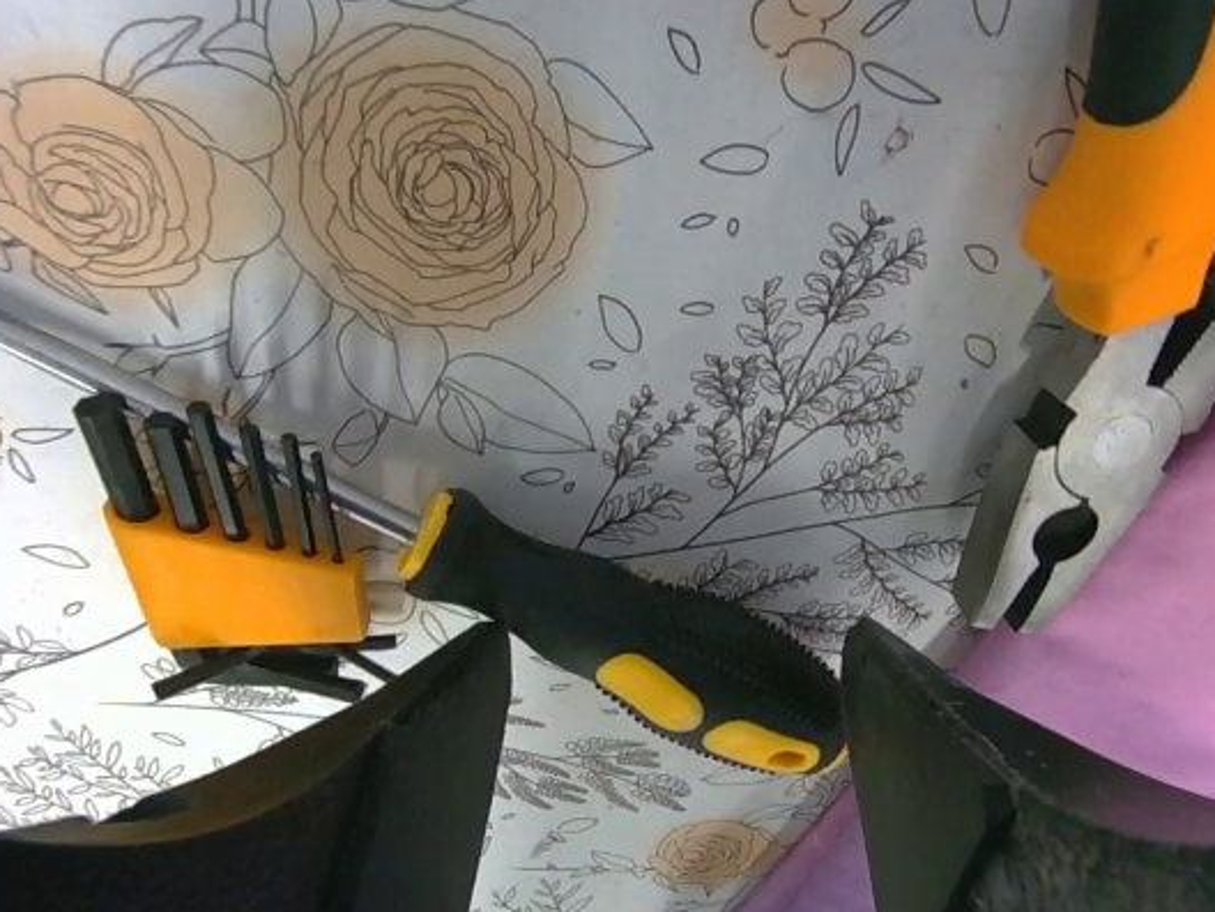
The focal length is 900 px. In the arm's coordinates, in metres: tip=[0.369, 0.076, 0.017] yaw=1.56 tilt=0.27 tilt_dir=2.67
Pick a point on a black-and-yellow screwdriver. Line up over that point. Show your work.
Black-and-yellow screwdriver: at (719, 680)
Where the gripper would land: (673, 632)
Error right in the picture ~ 0.006 m
Error up in the picture ~ -0.001 m
Picture right, in the arm's axes = (cos(yaw), sin(yaw)) = (cos(1.56), sin(1.56)) = (0.011, 1.000)
Picture up, in the arm's axes = (-sin(yaw), cos(yaw)) = (-1.000, 0.011)
Move = error right * picture right + error up * picture up = 0.006 * (0.011, 1.000) + (-0.001) * (-1.000, 0.011) = (0.001, 0.006) m
New position = tip + move = (0.369, 0.076) + (0.001, 0.006) = (0.370, 0.082) m
Length of the move = sqrt(0.001**2 + 0.006**2) = 0.006 m
Already lined up (within 0.02 m)? 0.006 < 0.02, so yes
